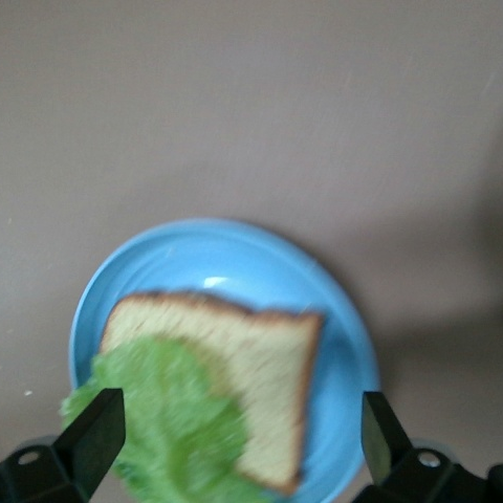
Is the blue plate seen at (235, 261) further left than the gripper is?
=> Yes
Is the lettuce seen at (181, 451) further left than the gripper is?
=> Yes
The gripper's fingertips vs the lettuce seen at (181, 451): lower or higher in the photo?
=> Higher
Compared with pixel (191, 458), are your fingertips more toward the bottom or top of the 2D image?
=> Top
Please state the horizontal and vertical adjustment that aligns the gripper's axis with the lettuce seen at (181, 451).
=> 4.1 cm to the left / 6.1 cm down
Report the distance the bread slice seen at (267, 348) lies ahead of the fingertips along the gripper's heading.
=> 6.9 cm
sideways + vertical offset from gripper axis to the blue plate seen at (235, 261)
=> 1.2 cm to the left / 4.5 cm up
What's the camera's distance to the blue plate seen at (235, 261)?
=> 24.3 cm
